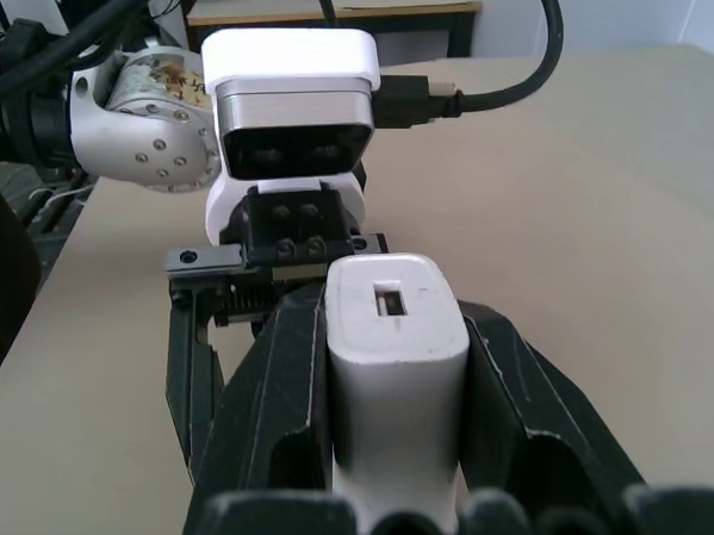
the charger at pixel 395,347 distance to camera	7.0 centimetres
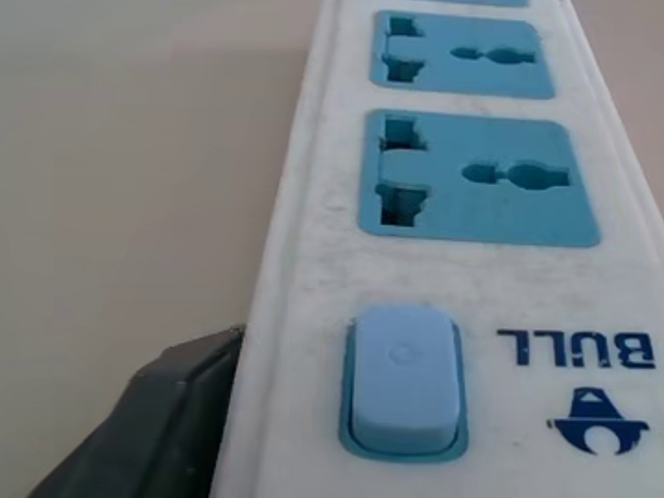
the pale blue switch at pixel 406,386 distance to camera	7.0 centimetres
